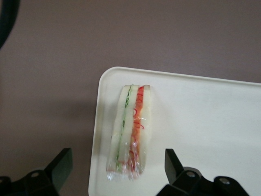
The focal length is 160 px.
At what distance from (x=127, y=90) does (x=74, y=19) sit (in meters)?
0.162

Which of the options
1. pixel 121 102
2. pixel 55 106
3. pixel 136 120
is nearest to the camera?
pixel 136 120

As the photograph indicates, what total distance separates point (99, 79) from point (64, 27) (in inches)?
4.47

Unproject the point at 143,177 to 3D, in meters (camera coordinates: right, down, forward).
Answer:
(0.021, 0.146, 0.299)

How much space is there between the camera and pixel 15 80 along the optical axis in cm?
30.3

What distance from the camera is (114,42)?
286 mm

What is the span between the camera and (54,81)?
0.979 ft

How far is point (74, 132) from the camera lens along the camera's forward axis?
303 millimetres

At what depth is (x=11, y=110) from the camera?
0.308 meters

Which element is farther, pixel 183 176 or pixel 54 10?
pixel 54 10

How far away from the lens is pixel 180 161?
0.293 metres

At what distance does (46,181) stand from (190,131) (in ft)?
0.818

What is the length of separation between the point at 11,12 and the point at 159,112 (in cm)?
32.8

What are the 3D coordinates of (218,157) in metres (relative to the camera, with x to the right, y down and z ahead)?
(0.158, 0.106, 0.288)

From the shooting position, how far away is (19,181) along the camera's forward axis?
0.104 m

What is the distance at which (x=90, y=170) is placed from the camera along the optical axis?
11.78 inches

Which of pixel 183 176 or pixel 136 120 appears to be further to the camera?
pixel 136 120
